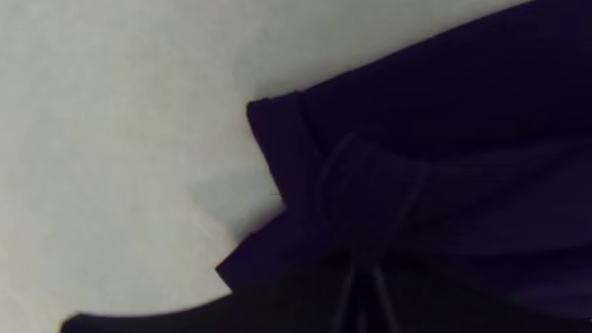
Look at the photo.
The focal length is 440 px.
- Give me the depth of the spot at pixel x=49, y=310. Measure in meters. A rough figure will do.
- 0.19 meters.
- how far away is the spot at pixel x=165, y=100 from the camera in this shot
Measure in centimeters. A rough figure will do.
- 16 centimeters.
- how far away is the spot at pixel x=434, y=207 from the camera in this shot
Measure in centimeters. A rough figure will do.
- 17 centimeters.
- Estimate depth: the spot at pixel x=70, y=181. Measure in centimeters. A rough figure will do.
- 17 centimeters.
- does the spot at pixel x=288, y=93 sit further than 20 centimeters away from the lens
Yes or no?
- No.
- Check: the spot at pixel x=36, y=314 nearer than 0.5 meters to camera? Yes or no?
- Yes.
